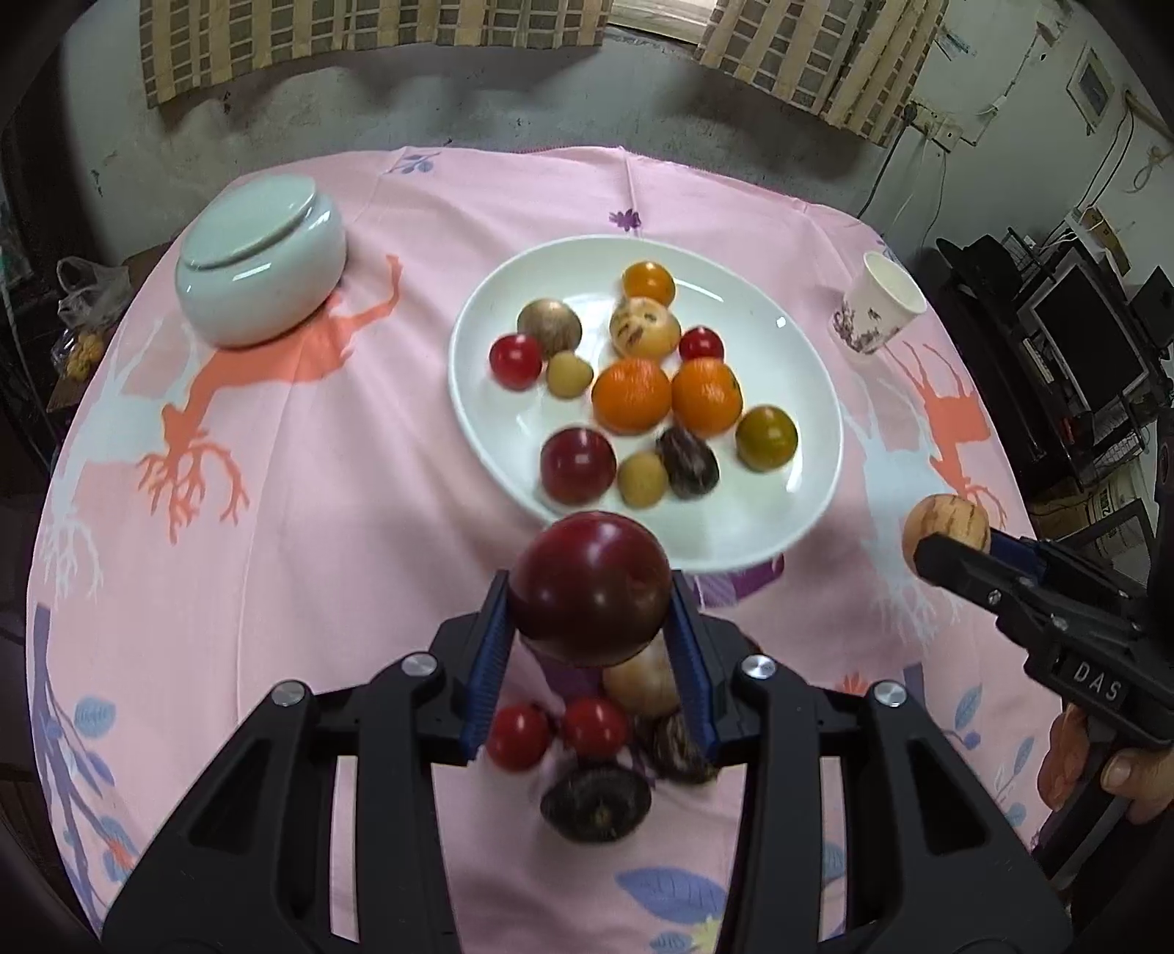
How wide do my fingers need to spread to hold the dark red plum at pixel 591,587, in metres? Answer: Approximately 0.037 m.
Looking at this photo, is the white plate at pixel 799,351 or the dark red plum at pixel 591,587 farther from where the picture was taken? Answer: The white plate is further away.
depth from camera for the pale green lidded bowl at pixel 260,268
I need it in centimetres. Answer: Depth: 20.7 cm.
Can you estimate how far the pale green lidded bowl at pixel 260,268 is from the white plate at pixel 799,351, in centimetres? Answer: It comes to 38.0 cm.
